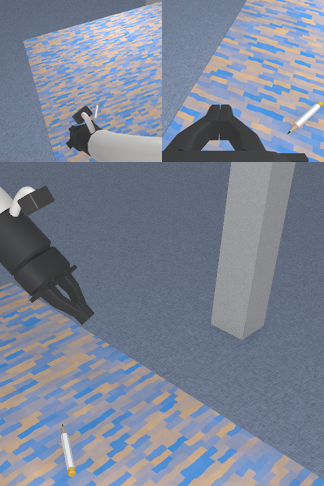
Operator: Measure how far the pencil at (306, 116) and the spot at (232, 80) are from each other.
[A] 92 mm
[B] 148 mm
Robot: [B] 148 mm
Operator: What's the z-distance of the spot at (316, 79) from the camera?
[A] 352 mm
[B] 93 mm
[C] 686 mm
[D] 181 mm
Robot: [A] 352 mm
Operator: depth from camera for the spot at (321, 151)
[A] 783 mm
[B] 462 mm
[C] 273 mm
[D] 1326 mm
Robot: [C] 273 mm
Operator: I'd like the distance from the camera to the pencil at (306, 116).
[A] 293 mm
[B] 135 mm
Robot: [A] 293 mm
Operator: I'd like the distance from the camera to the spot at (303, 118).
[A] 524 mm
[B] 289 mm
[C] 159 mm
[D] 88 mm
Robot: [B] 289 mm
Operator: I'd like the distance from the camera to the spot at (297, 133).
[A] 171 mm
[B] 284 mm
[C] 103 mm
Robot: [B] 284 mm
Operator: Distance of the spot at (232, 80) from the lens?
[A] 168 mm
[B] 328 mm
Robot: [B] 328 mm
